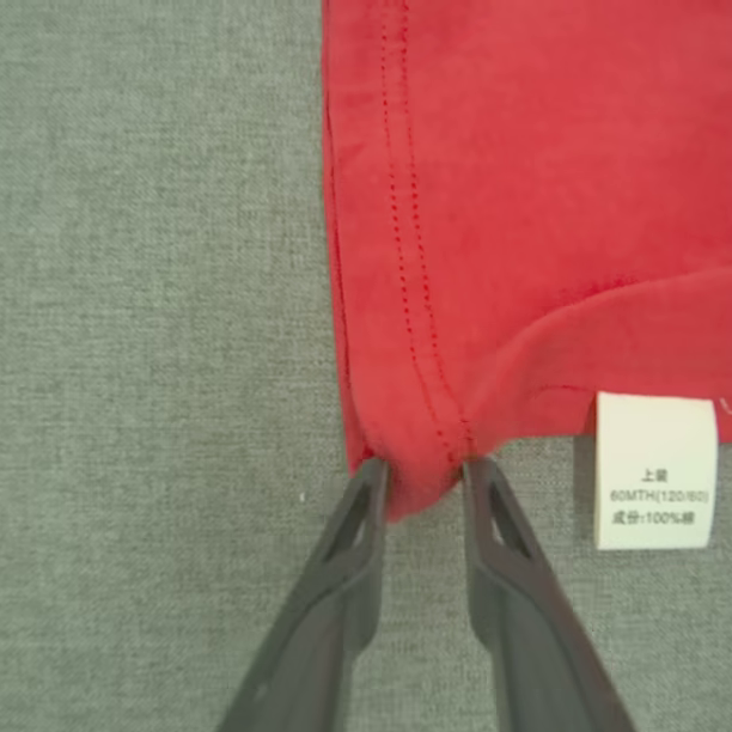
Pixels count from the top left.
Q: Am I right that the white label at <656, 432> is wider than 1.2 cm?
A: Yes.
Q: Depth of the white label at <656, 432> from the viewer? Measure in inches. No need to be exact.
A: 5 in.
